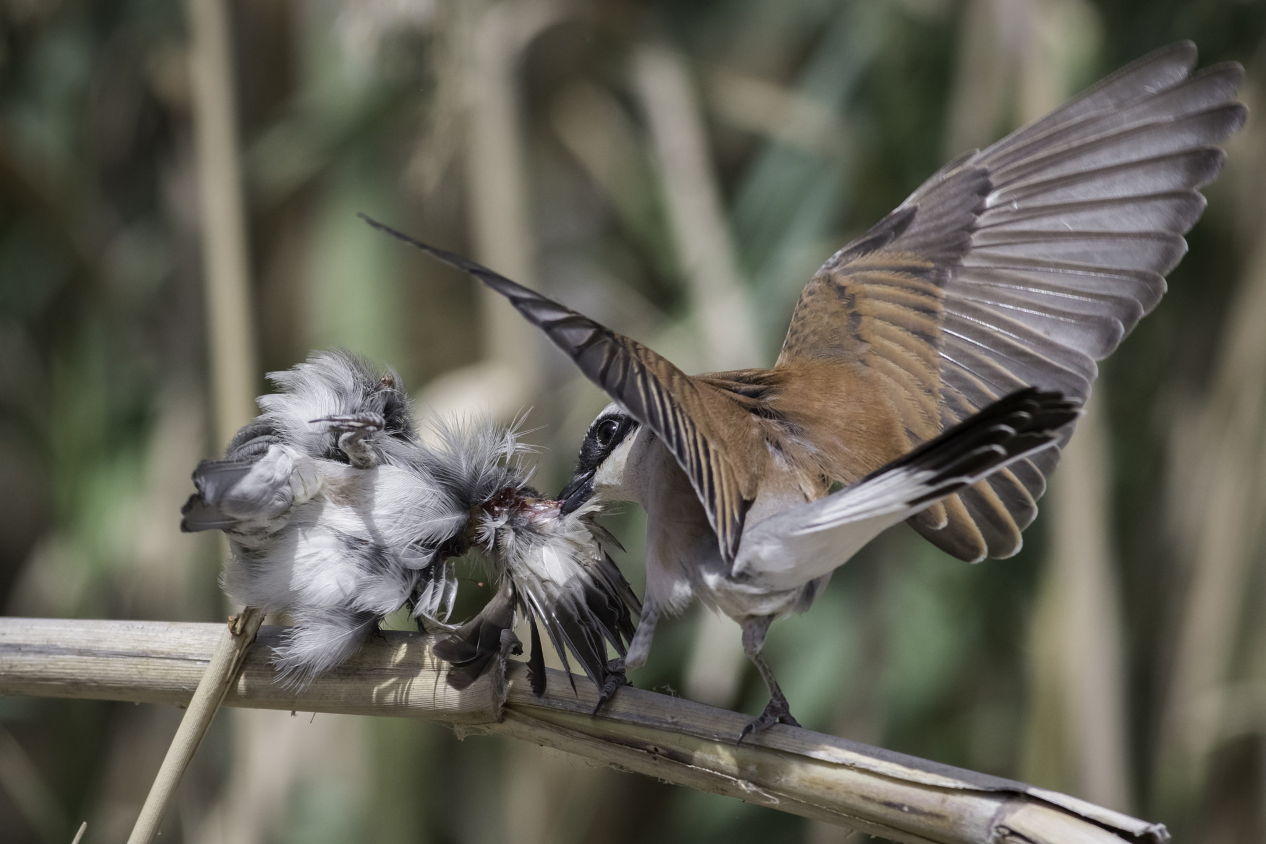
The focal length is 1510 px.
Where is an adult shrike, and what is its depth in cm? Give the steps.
Location: (905, 352)
Opposite edges: (627, 662), (1241, 112)
Span in pixels = sqrt((1241 - 627)**2 + (662 - 112)**2) = 824 px
Actual span ~ 16.5 cm
Distance = focal length * actual span / span in pixels = 1510 * 16.5 / 824 = 30.2 cm
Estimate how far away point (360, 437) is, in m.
0.27
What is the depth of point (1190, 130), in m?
0.29
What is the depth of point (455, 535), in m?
0.28
